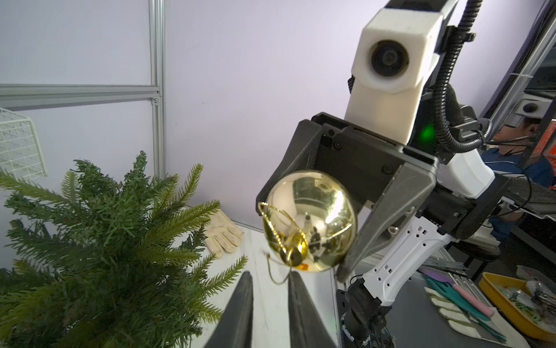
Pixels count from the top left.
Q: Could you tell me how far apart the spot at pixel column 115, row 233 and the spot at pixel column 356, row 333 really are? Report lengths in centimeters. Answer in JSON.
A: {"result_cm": 53.8}
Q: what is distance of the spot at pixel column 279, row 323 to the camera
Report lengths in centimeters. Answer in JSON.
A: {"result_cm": 48.7}
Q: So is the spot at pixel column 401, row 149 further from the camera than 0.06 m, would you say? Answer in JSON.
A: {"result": true}
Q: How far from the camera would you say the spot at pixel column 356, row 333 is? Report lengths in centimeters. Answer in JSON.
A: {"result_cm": 46.4}
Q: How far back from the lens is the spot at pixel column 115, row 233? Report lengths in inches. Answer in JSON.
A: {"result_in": 8.1}
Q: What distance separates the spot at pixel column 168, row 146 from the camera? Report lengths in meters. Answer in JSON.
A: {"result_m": 0.780}
